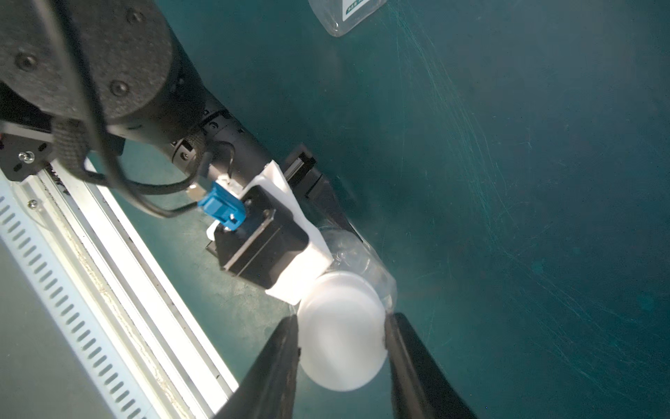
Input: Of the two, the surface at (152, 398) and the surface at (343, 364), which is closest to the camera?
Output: the surface at (343, 364)
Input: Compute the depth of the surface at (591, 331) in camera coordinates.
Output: about 0.254 meters
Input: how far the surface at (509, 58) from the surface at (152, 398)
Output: about 0.537 meters
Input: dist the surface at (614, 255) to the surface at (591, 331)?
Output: about 0.081 meters
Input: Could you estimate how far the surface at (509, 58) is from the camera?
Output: about 0.267 meters
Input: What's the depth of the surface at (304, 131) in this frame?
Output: about 0.269 meters
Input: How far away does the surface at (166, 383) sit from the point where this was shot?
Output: about 0.261 meters
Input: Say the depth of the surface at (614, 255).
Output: about 0.256 meters
